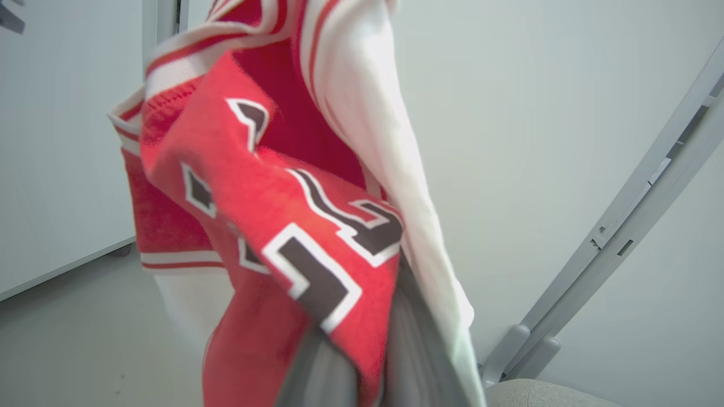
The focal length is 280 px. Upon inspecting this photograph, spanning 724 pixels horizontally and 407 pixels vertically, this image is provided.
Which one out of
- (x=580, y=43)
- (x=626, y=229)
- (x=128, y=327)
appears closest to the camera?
(x=580, y=43)

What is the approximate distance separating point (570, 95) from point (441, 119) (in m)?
0.201

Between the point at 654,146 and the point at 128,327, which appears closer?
the point at 654,146

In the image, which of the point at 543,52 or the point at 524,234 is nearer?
the point at 543,52

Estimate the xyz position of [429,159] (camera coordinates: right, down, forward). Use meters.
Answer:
(0.131, -0.083, 0.532)

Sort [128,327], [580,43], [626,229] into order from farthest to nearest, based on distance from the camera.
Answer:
[128,327] → [626,229] → [580,43]

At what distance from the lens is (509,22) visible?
0.422 meters

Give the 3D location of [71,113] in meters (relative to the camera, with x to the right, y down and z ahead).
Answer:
(-0.486, -0.151, 0.442)

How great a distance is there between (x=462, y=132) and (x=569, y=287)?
366 mm

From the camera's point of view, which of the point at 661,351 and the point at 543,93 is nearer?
the point at 543,93

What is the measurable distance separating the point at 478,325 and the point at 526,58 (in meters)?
0.534

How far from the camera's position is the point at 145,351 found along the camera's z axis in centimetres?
52.2

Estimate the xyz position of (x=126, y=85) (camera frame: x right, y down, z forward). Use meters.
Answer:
(-0.439, -0.220, 0.502)

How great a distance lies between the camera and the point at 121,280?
63.6cm

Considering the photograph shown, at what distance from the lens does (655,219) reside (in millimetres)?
444

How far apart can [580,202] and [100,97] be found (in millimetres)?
863

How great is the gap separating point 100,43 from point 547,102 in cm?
74.3

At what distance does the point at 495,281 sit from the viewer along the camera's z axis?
566mm

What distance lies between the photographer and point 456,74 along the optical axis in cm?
47.0

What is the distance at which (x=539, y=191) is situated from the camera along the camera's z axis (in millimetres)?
489

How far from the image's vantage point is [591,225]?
47.9 cm

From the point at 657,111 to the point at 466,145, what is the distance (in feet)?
0.924

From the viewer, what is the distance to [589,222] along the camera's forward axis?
479 mm
